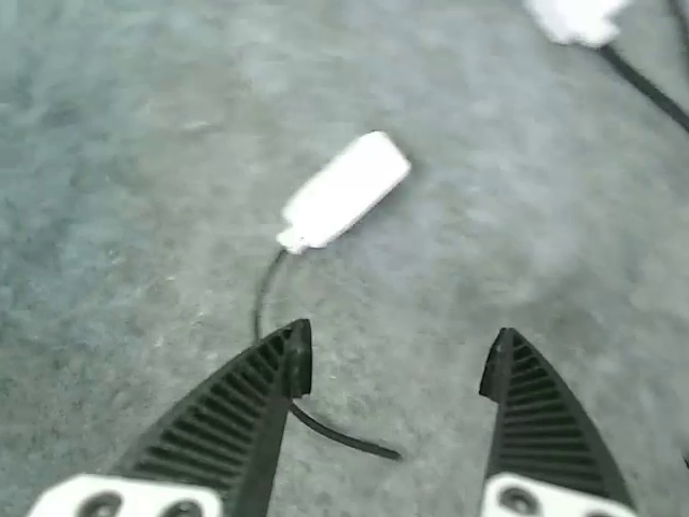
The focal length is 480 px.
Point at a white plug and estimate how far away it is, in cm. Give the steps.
Position in the image: (360, 177)
Opposite edges: (282, 245), (394, 146)
Size in pixels = sqrt((394 - 282)^2 + (245 - 146)^2) = 149 px
True size: about 6.4 cm
Depth = focal length * true size / size in pixels = 480 * 6.4 / 149 = 20.6 cm
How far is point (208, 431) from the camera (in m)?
0.09
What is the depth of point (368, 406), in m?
0.22
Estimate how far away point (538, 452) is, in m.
0.09
